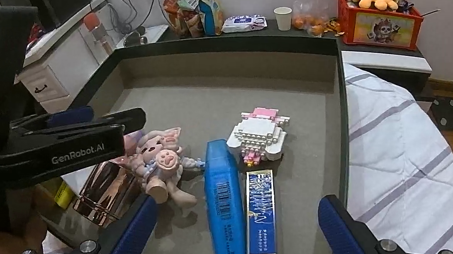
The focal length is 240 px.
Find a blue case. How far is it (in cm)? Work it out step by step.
Position in the image: (222, 187)
Edges: (206, 206), (242, 201)
Size in the image = √((242 − 206)² + (206 − 201)²) = 36 px
Physical size ≈ 2.6 cm
Distance from the camera = focal length × physical size ÷ size in the image = 240 × 2.6 ÷ 36 = 17.3 cm
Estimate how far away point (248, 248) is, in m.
0.144
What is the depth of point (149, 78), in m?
0.300
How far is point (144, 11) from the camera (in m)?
1.052
